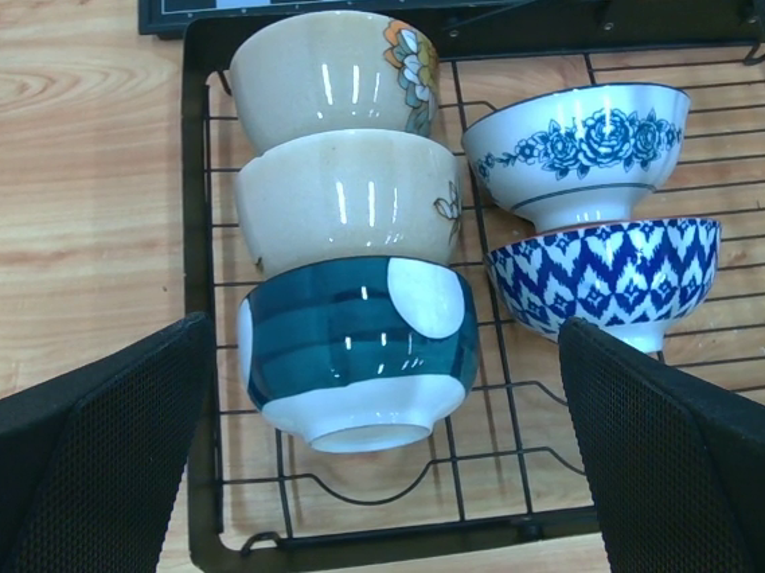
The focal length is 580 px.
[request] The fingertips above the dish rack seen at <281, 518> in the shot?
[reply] Yes.
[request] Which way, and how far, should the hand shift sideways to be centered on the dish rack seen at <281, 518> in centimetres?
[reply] Left by 5.6 cm.
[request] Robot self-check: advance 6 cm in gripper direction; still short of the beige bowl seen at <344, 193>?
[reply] Yes.
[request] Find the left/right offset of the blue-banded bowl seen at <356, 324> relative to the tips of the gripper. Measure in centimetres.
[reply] Left by 1.1 cm.
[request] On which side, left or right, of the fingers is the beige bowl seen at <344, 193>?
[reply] Left.
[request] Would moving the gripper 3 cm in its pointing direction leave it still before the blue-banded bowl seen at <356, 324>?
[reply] Yes.
